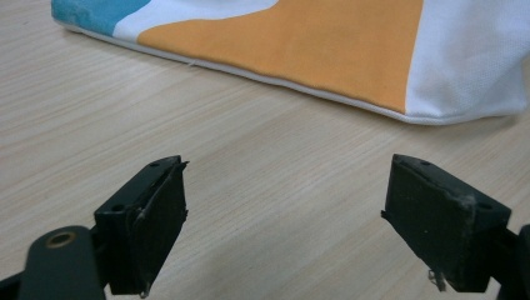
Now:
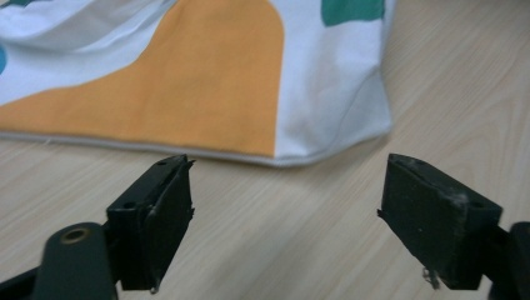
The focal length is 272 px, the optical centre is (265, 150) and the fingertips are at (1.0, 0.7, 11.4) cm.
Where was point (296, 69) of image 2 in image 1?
[434, 37]
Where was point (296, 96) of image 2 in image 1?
[432, 62]
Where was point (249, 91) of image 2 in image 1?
[382, 51]
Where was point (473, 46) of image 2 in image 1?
out of view
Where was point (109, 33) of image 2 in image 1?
out of view
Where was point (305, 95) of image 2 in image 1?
[444, 62]
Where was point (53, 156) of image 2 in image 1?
[193, 77]
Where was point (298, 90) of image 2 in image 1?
[434, 57]
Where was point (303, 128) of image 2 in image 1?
[441, 89]
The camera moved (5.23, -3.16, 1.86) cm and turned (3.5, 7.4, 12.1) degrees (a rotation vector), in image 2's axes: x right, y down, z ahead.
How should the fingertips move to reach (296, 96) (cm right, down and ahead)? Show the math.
In image 1: (432, 62)
Lens distortion: small
Corrected for the turn = (432, 62) rotated by (-3.5, -7.4, -12.1) degrees = (366, 58)
Disparity in x = 366 − 296 = 70 px
Pixels from centre = 366 − 265 = 101 px
Depth = (focal length × move right − pixels from centre × move ahead) / disparity = (272 × 5.23 − 101 × 1.86) / 70 = (1422.56 − 187.86) / 70 = 1234.7 / 70 = 17.6 cm
Right of the camera = (x − centre x) × depth / focal length = (296 − 265) × 17.6 / 272 = 2.0 cm
Down from the camera = (y − centre y) × depth / focal length = (96 − 150) × 17.6 / 272 = -3.5 cm
Offset = (right, down, depth) − fingertips = (2.0, -3.5, 17.6) − (1.0, 0.7, 11.4) = (1.0, -4.2, 6.2) cm
Is that point where the fingertips would close? no
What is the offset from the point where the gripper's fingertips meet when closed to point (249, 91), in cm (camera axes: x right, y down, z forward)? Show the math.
In image 1: (382, 51)
Lens distortion: small
Corrected for the turn = (382, 51) rotated by (-3.5, -7.4, -12.1) degrees = (321, 56)
Disparity in x = 321 − 249 = 72 px
Pixels from centre = 321 − 265 = 56 px
Depth = (focal length × move right − pixels from centre × move ahead) / disparity = (272 × 5.23 − 56 × 1.86) / 72 = (1422.56 − 104.16) / 72 = 1318.4 / 72 = 18.3 cm
Right of the camera = (x − centre x) × depth / focal length = (249 − 265) × 18.3 / 272 = -1.1 cm
Down from the camera = (y − centre y) × depth / focal length = (91 − 150) × 18.3 / 272 = -4.0 cm
Offset = (right, down, depth) − fingertips = (-1.1, -4.0, 18.3) − (1.0, 0.7, 11.4) = (-2.1, -4.7, 6.9) cm
Is that point where the fingertips would close? no
